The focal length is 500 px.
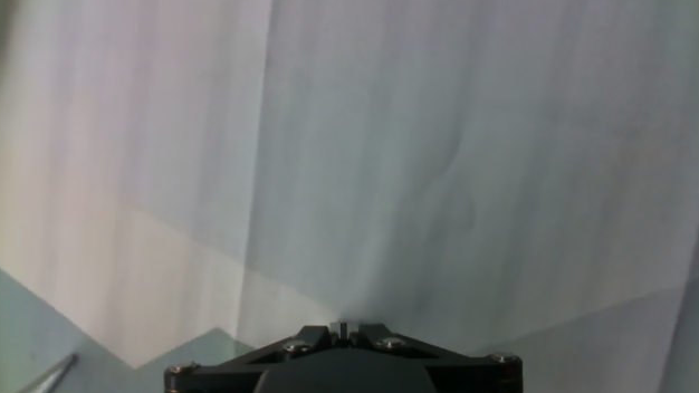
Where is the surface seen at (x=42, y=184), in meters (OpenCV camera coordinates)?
(-0.160, -0.006, 0.265)

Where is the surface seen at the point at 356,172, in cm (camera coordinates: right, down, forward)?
(0.4, -1.2, 25.2)

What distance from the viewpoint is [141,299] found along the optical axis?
0.271 m

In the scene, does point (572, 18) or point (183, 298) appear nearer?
point (572, 18)

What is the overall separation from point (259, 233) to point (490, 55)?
0.144 meters

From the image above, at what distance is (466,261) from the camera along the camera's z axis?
0.254 metres

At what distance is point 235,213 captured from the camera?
0.853ft

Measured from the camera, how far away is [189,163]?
0.258m

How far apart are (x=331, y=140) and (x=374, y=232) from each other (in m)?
0.052

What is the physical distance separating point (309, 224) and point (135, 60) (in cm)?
11.9

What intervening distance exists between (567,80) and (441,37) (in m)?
0.063

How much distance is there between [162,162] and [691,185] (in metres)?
0.260

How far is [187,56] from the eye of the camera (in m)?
0.250

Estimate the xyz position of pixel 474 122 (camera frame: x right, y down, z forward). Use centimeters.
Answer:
(6.0, -3.6, 24.4)

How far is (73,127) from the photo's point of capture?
0.852 feet

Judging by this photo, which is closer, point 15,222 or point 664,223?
point 664,223

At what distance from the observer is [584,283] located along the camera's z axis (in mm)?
251

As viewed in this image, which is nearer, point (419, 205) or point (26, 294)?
point (419, 205)

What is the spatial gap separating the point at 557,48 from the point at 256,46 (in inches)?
5.65

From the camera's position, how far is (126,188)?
0.861ft

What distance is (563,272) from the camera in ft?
0.824
